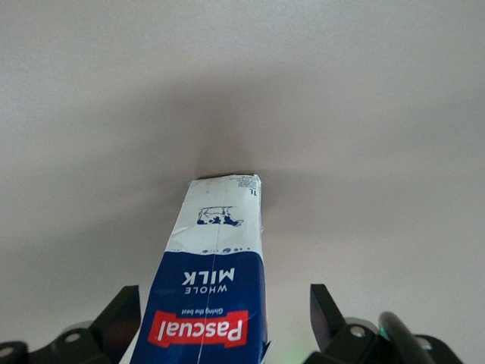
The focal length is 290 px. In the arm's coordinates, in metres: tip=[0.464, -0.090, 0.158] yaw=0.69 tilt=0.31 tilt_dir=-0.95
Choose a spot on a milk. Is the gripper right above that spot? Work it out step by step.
Milk: pixel (216, 265)
Going straight down, the gripper lands at: (234, 187)
Error right in the image ≈ -0.006 m
Error up in the image ≈ 0.005 m, ignoring height (the point only appears below the landing spot because of the viewpoint)
Image right, in the arm's axes = (cos(yaw), sin(yaw)) = (cos(0.69), sin(0.69)) = (0.771, 0.637)
Image up, in the arm's axes = (-sin(yaw), cos(yaw)) = (-0.637, 0.771)
Move = error right × image right + error up × image up = -0.006 × (0.771, 0.637) + 0.005 × (-0.637, 0.771) = (-0.008, 0.000) m
Goal = tip + move = (0.464, -0.090) + (-0.008, 0.000) = (0.456, -0.090) m
Distance to move = √((-0.008)² + 0.000²) = 0.008 m
Lined up (within 0.02 m)? 0.008 < 0.02, so yes
